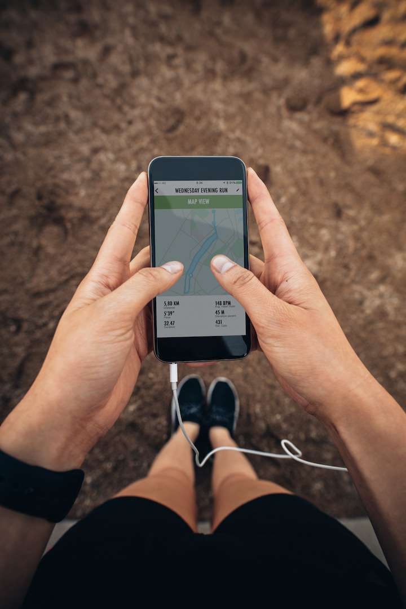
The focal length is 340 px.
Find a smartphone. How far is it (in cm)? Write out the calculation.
Location: (193, 241)
Edge pixels: (195, 157), (201, 361)
Span in the image = sqrt((201 - 195)**2 + (361 - 157)**2) = 204 px
Real span ~ 13.6 cm
Depth = focal length * real span / span in the image = 340 * 13.6 / 204 = 22.7 cm
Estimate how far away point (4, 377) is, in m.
0.313
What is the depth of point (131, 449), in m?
0.308
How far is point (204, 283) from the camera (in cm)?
22.8
